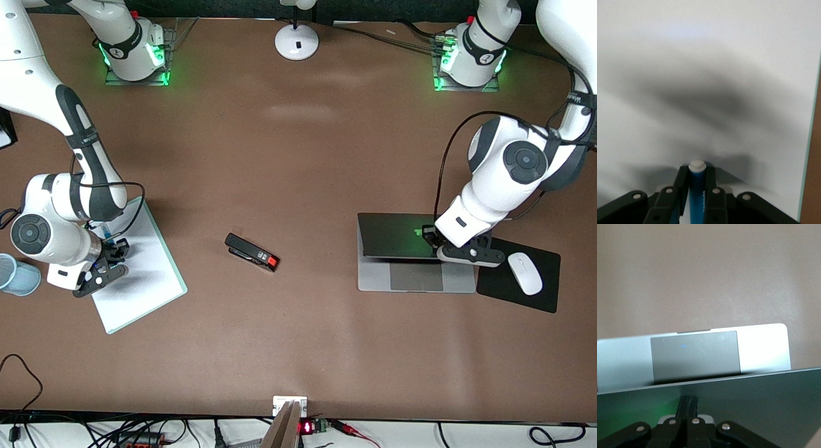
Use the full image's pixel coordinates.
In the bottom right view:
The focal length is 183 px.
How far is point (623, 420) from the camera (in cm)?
17.1
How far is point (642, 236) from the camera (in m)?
0.292
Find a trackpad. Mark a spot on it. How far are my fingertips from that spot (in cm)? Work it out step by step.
Where the fingertips would meet: pixel (689, 408), depth ≈ 16.4 cm
Trackpad: pixel (694, 356), depth ≈ 28.6 cm
Forward = object depth − fingertip depth = 28.6 − 16.4 = 12.2 cm
Right of the fingertips ≈ 0.0 cm
Down from the fingertips ≈ -3.5 cm
Distance = √(forward² + right² + down²) = √(12.2² + 0.0² + (-3.5)²) = 12.7 cm
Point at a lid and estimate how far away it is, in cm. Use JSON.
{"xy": [774, 407], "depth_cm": 18.2}
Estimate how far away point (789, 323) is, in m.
0.305
